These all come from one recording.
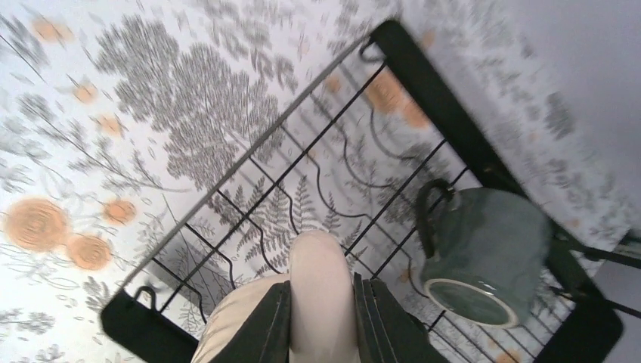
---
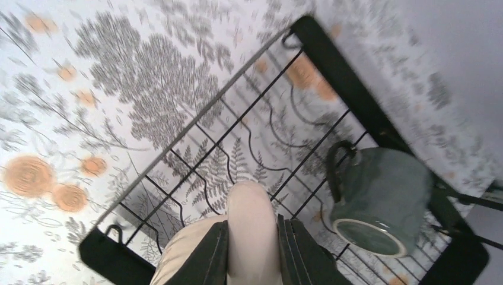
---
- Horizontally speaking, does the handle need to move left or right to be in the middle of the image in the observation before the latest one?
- left
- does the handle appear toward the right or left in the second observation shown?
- right
